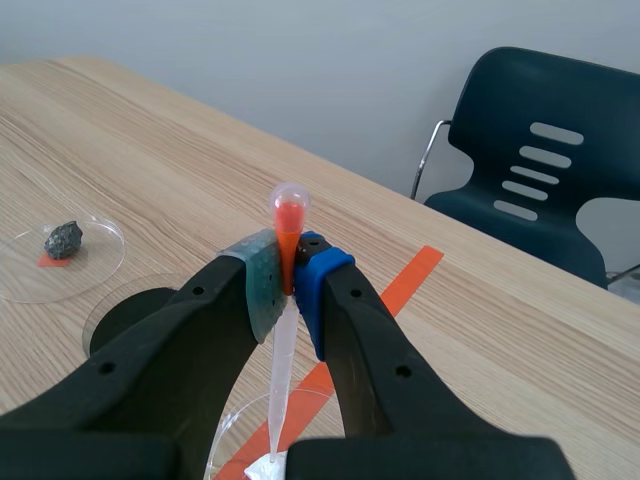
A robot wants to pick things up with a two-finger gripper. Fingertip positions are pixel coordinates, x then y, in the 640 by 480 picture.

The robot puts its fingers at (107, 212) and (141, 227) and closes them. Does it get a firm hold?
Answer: No

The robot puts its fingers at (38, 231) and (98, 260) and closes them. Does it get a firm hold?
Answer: Yes

